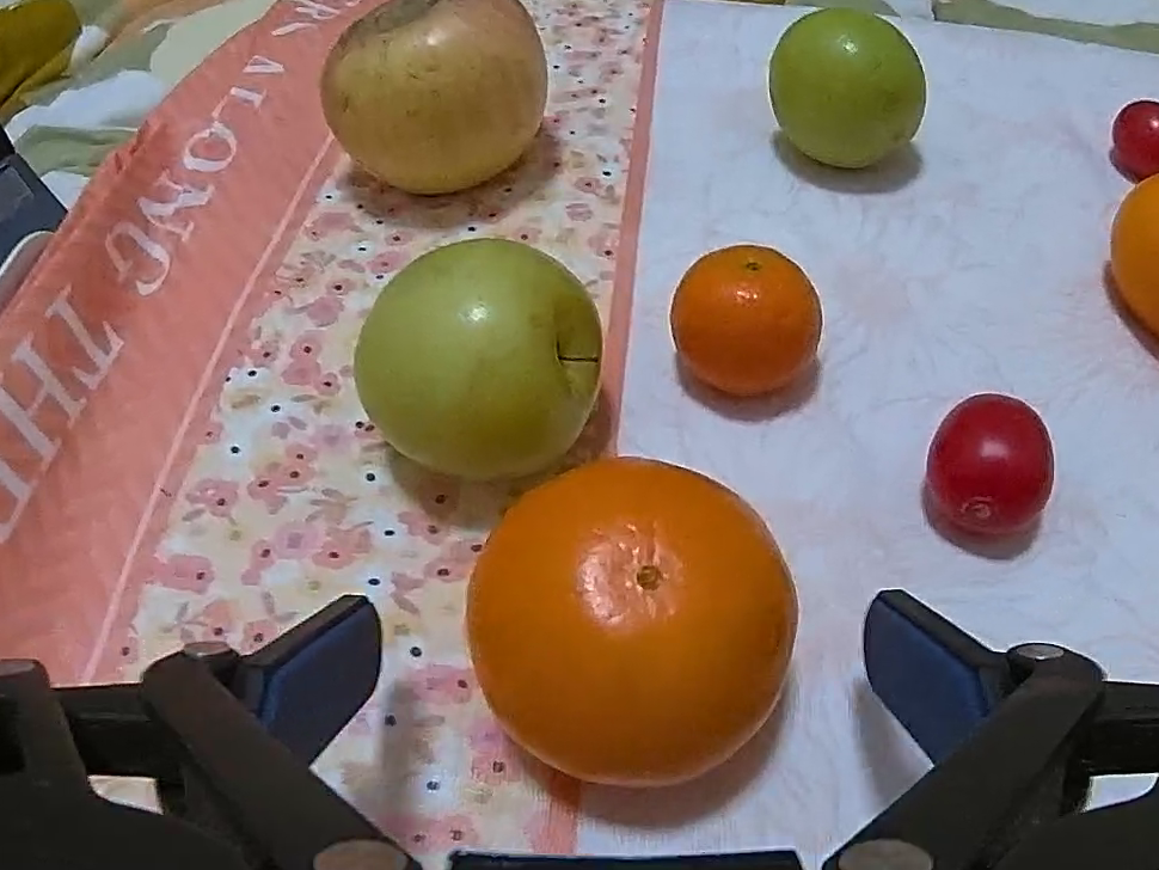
From the camera's view, to catch the yellow apple before it topples sideways into the large orange at (629,619), put the support on its right or left side?
right

If I exchange the positions of the large orange at (629,619) and the yellow apple, which way does the yellow apple travel in this photo, right or left?
right

Suppose you list the objects from nearest to farthest relative to the camera. Is the yellow apple listed earlier than the large orange at (629,619)?
no

